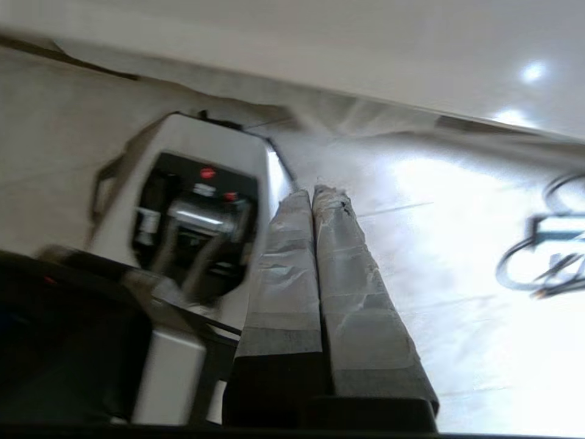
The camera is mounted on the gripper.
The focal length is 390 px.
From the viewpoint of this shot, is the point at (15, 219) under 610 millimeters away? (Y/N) N.
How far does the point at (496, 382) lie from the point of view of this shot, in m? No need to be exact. 1.30 meters.
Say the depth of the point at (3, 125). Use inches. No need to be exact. 48 inches.
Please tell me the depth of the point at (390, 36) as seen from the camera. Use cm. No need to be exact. 26 centimeters.
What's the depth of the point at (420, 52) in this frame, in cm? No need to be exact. 26 centimeters.
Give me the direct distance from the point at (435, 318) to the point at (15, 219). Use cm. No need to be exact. 146 centimeters.
